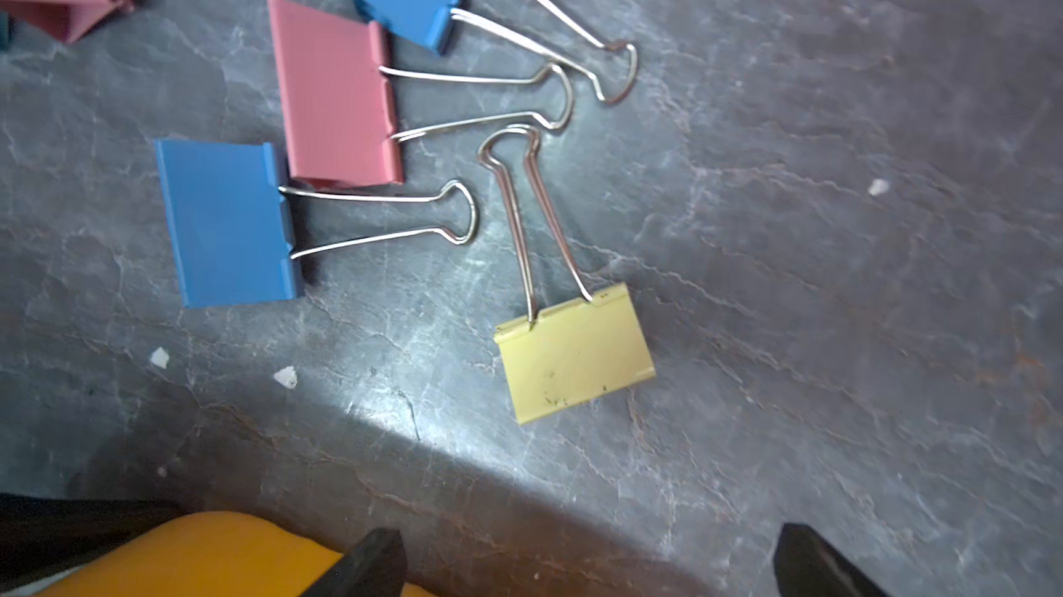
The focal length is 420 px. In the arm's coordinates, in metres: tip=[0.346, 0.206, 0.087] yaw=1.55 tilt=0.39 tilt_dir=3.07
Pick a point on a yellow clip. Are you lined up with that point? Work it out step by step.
Yellow clip: pixel (574, 354)
Going straight down, the gripper lands at: (582, 436)
Error right in the image ≈ -0.004 m
Error up in the image ≈ 0.035 m
Image right, in the arm's axes = (cos(yaw), sin(yaw)) = (cos(1.55), sin(1.55)) = (0.021, 1.000)
Image up, in the arm's axes = (-sin(yaw), cos(yaw)) = (-1.000, 0.021)
Move = error right * image right + error up * image up = -0.004 * (0.021, 1.000) + 0.035 * (-1.000, 0.021) = (-0.035, -0.003) m
New position = tip + move = (0.346, 0.206) + (-0.035, -0.003) = (0.311, 0.203) m
Length of the move = sqrt((-0.035)^2 + (-0.003)^2) = 0.035 m
Lined up (within 0.02 m)? 0.035 >= 0.02, so no
